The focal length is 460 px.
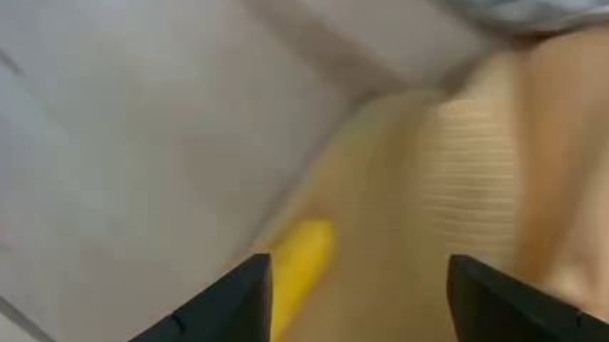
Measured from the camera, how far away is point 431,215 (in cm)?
13.1

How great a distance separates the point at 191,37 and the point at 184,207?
0.181 feet

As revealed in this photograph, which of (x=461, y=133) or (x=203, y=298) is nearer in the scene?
(x=203, y=298)

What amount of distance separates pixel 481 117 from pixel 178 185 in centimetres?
9.4

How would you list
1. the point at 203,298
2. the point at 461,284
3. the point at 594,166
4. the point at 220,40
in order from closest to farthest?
the point at 203,298, the point at 461,284, the point at 594,166, the point at 220,40

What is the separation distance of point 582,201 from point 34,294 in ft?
0.538

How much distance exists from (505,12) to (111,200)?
14.3cm

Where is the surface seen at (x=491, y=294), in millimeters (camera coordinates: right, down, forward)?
(37, 24, 88)

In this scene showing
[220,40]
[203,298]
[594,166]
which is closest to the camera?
[203,298]

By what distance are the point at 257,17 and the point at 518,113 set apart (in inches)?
3.53

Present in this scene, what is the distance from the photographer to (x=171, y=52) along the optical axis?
0.505ft

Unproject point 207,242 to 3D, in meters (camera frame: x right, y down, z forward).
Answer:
(-0.031, 0.023, 0.150)

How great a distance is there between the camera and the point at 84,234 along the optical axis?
144 mm

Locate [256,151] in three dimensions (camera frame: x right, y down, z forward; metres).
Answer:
(-0.016, -0.006, 0.156)

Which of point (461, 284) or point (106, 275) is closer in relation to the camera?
point (461, 284)

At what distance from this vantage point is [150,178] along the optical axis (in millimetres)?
149

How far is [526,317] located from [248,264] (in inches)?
2.19

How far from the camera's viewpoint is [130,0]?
15.3cm

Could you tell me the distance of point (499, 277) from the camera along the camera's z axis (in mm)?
92

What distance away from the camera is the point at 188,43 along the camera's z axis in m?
0.155

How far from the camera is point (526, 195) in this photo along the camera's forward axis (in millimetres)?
130

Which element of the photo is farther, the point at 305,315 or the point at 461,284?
the point at 305,315

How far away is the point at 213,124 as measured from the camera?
15.4cm
